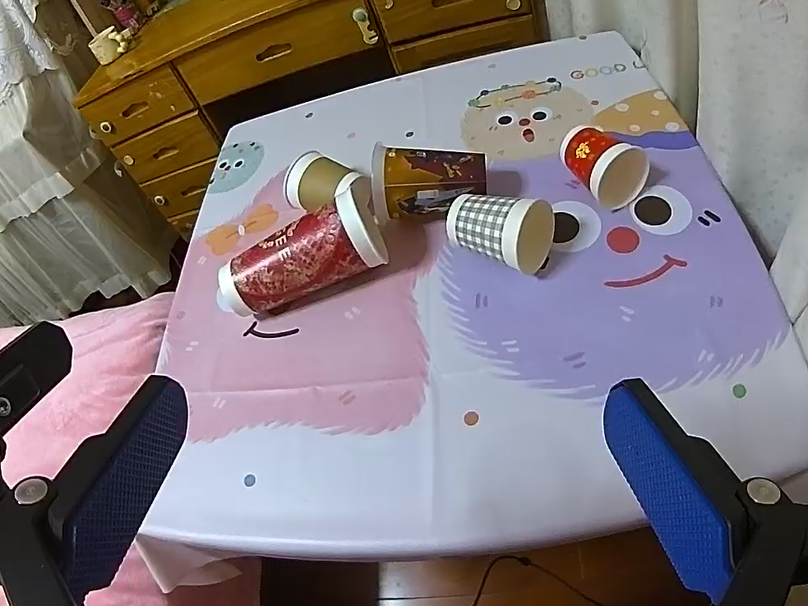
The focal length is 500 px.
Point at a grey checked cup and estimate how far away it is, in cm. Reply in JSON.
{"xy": [498, 228], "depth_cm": 54.0}
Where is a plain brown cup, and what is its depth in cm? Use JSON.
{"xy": [317, 179], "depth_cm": 67.9}
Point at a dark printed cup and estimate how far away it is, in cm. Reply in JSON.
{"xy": [430, 179], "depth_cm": 62.9}
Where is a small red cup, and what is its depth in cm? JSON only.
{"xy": [605, 165], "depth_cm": 55.0}
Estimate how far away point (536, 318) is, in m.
0.531
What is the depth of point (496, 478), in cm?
43.1
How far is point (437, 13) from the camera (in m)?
1.330
